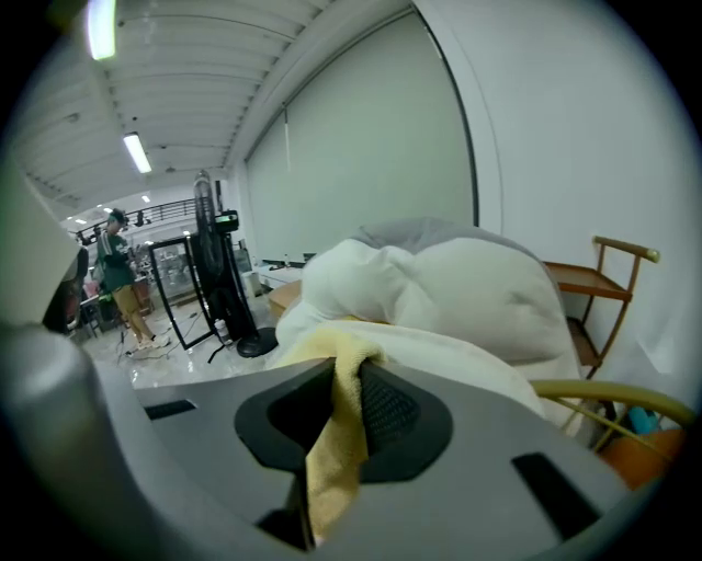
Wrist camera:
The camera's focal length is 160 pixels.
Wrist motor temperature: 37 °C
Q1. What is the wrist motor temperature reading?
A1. 37 °C

Q2. How distant is the point located at [462, 290] from the spot at pixel [201, 284] (inches)? Just the number.
A2. 76.0

Q3. Need depth of the point located at [462, 290] from the camera. In inches, please. Just the number.
A3. 7.6

Q4. What distance separates the spot at pixel [393, 176] from the camera (inches)? Just the number.
A4. 39.0

Q5. what is distance between the spot at pixel [258, 325] and the spot at pixel [419, 390]
In inches, please. Just the number.
A5. 80.6

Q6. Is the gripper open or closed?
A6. The gripper is closed on a piece of yellow cloth.

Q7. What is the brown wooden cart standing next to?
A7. The white wall

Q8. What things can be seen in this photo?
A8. A yellow cloth, puffy white cushions, a wooden cart, a black standing fan, a person in a green top, a window blind and ceiling lights.

